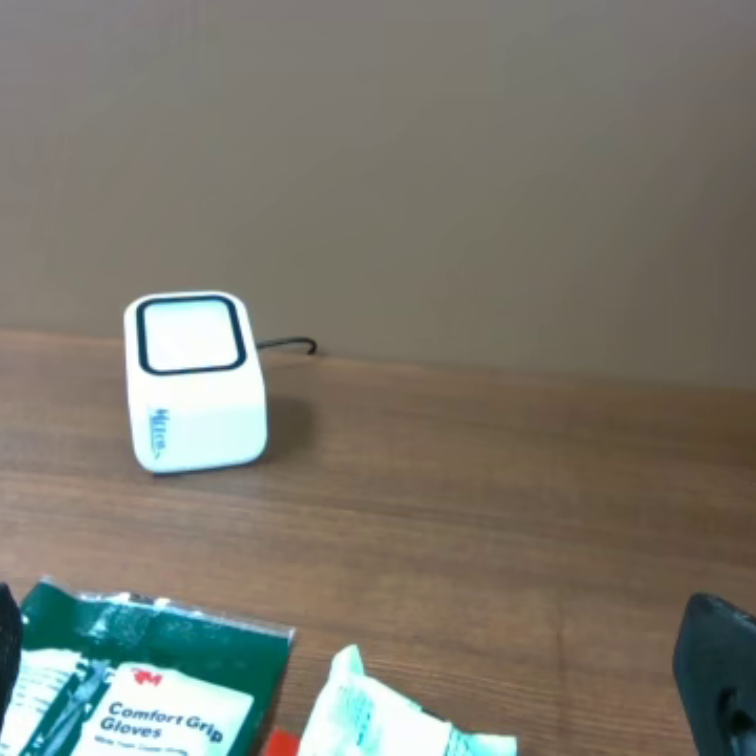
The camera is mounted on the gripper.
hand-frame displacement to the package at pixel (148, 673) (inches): 3.5 to the left / 6.7 down / 5.6 forward
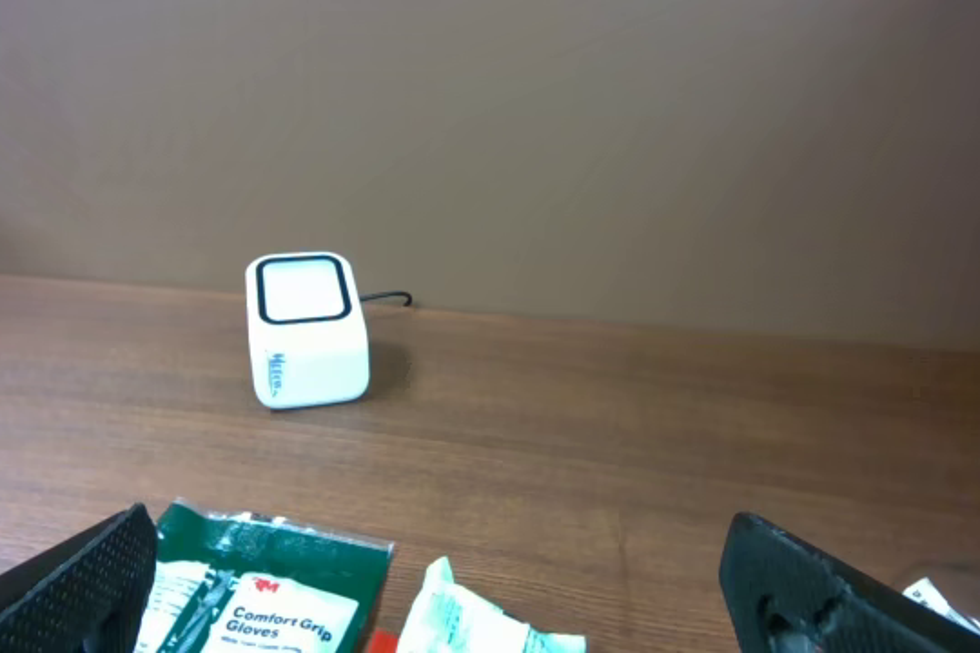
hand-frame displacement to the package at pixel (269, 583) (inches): 3.4 to the left / 6.7 down / 5.6 forward
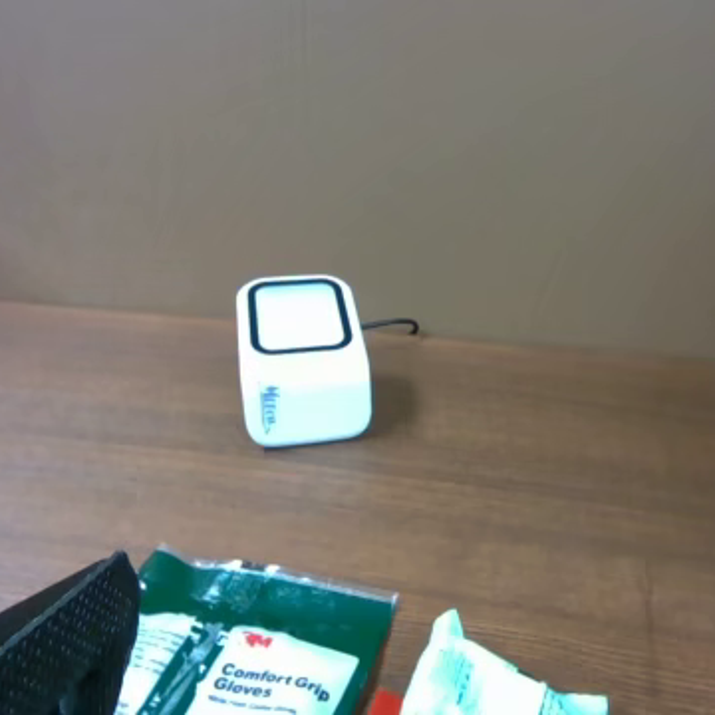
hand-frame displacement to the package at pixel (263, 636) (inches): 3.4 to the left / 6.7 down / 5.7 forward
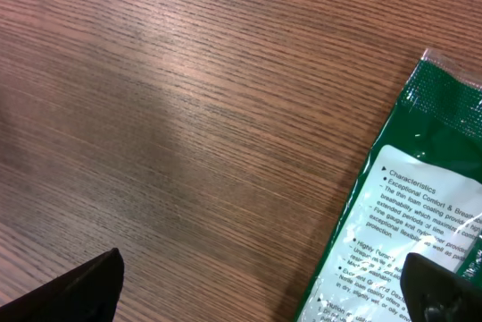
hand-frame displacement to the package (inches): 3.1 to the right / 0.2 up / 1.3 forward
